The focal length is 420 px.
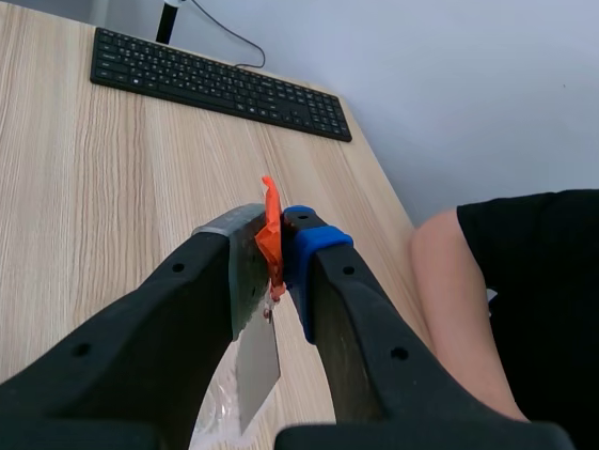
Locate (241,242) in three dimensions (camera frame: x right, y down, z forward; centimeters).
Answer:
(-1.5, 0.4, 11.1)

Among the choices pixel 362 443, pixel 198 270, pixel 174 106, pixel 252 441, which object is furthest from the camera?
pixel 174 106

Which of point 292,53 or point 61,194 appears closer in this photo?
point 61,194

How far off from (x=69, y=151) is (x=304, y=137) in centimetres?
34.9

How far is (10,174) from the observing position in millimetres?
410

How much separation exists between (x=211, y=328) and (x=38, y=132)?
0.46m

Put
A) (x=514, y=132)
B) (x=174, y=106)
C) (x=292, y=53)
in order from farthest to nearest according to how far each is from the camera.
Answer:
(x=292, y=53), (x=514, y=132), (x=174, y=106)

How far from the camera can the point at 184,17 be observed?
0.87 m

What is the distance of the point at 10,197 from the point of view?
0.40m

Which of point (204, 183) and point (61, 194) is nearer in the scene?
point (61, 194)

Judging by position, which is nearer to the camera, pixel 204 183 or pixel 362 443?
pixel 362 443

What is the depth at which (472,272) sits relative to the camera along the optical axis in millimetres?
529

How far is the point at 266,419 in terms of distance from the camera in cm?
37.1

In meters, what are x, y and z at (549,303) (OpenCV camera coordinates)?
(0.310, 0.097, 0.506)

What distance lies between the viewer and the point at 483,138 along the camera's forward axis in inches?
30.54

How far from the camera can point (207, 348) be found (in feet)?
0.32

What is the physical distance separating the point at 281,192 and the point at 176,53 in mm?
281

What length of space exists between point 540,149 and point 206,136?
597 mm

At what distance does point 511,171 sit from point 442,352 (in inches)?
18.14

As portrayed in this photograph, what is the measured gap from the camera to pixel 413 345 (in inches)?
2.67

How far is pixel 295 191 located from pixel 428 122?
1.205ft

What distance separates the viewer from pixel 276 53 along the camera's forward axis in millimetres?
840

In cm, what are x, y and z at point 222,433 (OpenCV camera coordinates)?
(-6.1, 16.7, 34.1)
